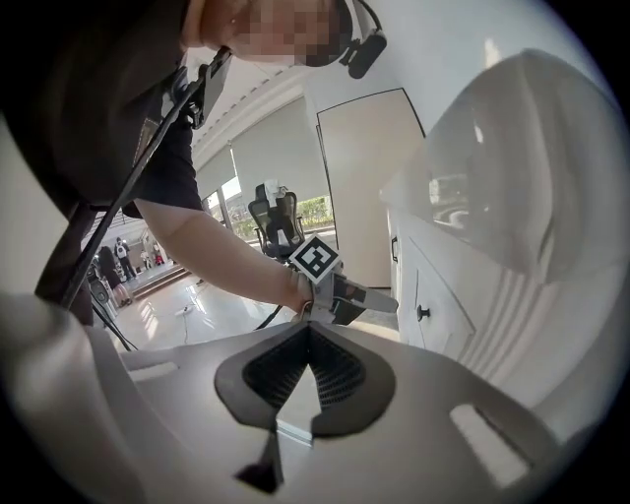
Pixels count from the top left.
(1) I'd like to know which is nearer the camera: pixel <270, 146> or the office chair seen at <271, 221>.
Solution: Looks like the office chair seen at <271, 221>.
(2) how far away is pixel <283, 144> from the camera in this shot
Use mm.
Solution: Roughly 2092 millimetres from the viewpoint.
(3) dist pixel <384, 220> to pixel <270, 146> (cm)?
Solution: roughly 224.4 centimetres
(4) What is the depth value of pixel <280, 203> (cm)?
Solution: The depth is 151.8 centimetres.
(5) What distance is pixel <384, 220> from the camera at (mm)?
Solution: The camera is 1176 millimetres from pixel <384, 220>.
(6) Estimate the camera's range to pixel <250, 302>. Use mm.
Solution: Roughly 1586 millimetres from the viewpoint.
